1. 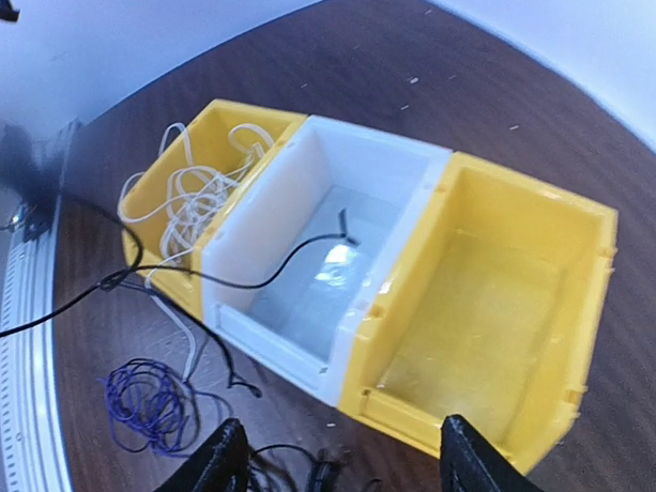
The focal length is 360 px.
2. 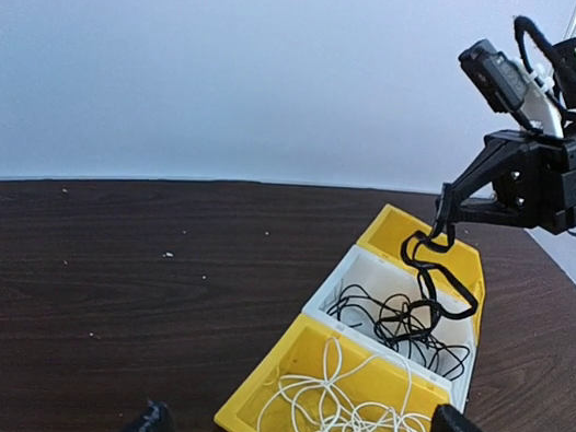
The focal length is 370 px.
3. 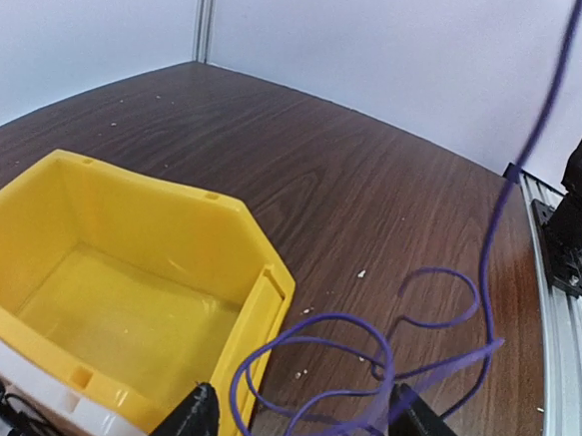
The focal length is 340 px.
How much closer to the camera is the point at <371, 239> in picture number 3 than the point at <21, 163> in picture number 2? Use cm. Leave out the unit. 20.1
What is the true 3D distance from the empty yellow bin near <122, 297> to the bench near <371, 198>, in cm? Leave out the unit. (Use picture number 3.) 25.9
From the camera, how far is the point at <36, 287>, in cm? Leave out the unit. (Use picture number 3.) 18.6
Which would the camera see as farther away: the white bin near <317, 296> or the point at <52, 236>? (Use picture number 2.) point at <52, 236>
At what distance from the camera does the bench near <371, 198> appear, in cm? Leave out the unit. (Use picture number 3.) 34.9
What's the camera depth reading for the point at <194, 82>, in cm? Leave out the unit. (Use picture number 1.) 52.7
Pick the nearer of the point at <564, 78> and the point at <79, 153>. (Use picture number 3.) point at <79, 153>
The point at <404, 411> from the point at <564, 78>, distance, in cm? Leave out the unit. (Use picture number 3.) 60.9
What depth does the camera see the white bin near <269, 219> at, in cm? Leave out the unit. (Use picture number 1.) 27.1
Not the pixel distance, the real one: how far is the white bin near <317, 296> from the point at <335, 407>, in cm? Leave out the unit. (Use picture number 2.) 10.2
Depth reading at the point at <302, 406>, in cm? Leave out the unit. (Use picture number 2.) 29.8
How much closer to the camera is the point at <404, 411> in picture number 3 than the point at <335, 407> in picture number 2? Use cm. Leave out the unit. 21.9
